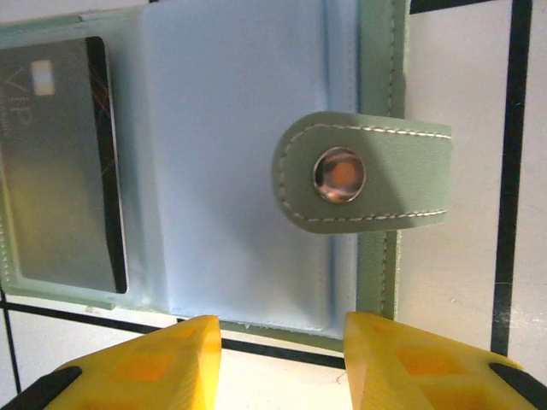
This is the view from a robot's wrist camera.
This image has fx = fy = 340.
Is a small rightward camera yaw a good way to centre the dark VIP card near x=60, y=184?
no

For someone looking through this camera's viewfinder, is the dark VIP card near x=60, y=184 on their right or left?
left

